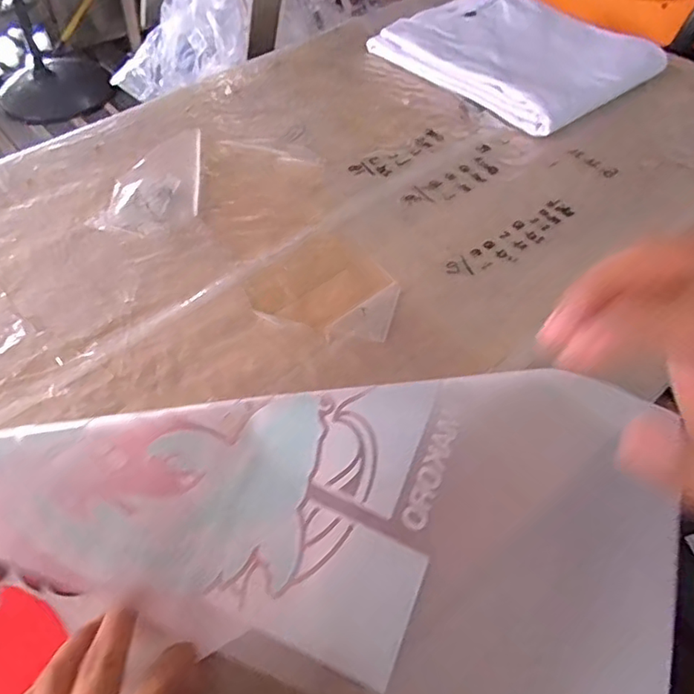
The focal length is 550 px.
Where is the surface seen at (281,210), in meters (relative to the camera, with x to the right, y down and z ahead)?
(-0.062, -0.125, 0.505)

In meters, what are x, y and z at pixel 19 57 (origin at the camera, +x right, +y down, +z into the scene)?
(-1.313, -1.155, 2.105)

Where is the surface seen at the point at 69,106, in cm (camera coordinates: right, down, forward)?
(-96.3, -82.8, 183.1)

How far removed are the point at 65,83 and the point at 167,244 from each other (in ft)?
5.949

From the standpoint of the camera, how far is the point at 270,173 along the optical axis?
0.533 m

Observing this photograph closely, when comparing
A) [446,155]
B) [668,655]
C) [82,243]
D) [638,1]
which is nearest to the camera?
[668,655]

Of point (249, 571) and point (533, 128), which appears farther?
point (533, 128)

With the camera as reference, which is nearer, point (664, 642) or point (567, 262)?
point (664, 642)

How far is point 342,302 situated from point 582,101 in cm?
36.4

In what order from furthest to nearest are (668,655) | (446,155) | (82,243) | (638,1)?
(638,1), (446,155), (82,243), (668,655)

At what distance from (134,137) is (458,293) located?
14.33 inches

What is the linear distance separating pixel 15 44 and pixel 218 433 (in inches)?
97.65

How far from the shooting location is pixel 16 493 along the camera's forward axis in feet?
0.896

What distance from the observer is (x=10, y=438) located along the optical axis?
0.960 feet

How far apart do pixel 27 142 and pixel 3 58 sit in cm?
51.8

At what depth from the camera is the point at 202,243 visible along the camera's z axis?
0.472 metres

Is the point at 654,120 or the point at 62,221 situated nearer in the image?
the point at 62,221

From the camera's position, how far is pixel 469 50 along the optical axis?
0.663 metres

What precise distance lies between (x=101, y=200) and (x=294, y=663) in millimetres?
418

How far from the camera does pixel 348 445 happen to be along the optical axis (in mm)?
338

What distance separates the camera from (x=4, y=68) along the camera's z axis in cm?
209.5

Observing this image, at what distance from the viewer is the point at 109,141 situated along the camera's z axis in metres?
0.544

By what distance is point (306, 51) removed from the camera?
678 millimetres
